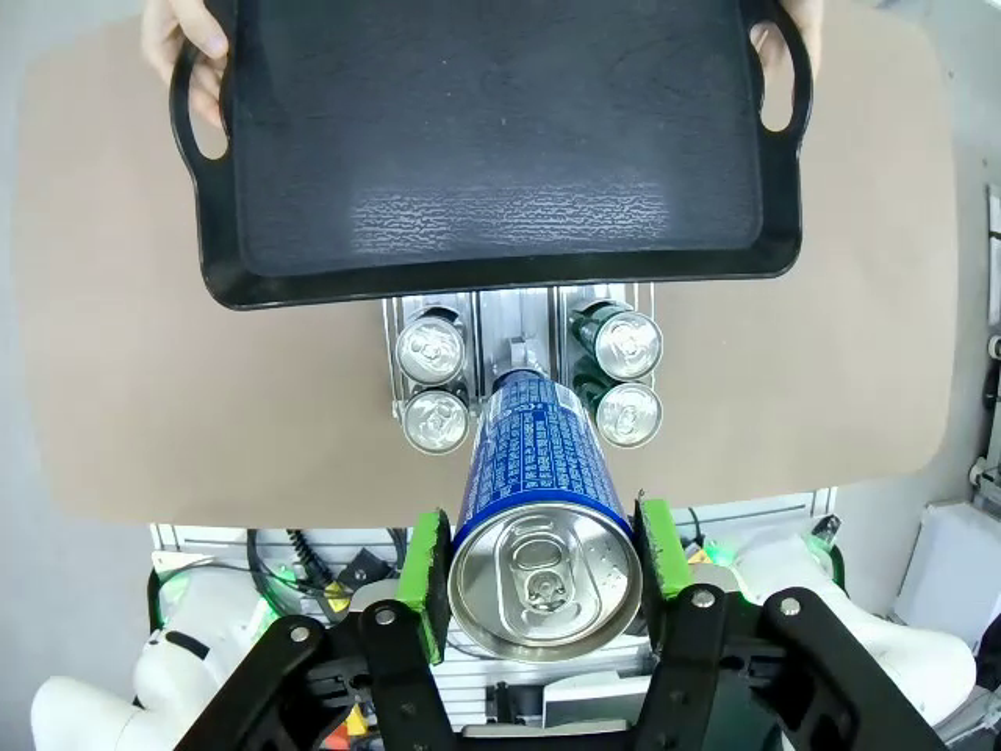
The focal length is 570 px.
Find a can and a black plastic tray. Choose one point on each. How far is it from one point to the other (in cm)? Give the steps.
Can: pixel (617, 335), depth ≈ 40.5 cm
Black plastic tray: pixel (426, 144), depth ≈ 33.2 cm
Difference in the image plane ≈ 17.4 cm
Depth difference = 40.5 - 33.2 = 7.3 cm
Total distance = √(difference in the image plane² + depth difference²) = √(17.4² + 7.3²) = 18.9 cm
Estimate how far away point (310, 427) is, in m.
0.558
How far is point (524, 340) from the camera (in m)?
0.526
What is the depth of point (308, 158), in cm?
33.2
